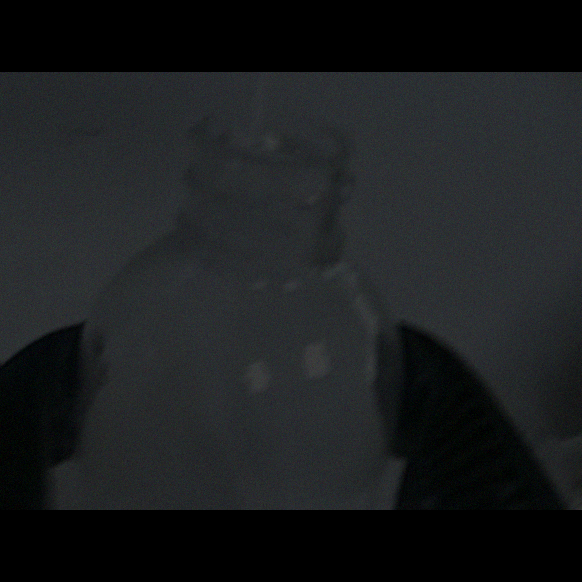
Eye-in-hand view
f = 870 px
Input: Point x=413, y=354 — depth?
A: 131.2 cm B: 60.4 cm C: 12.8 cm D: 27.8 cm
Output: C
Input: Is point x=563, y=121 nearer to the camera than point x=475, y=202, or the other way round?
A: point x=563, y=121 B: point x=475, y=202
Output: B
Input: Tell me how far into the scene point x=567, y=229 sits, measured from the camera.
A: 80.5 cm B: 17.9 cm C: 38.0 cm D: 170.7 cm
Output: C
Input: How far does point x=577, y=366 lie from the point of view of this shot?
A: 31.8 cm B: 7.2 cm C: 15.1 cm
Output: A
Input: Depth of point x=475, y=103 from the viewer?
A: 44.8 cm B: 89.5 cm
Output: A
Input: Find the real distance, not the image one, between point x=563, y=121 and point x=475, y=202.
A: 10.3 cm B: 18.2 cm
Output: A
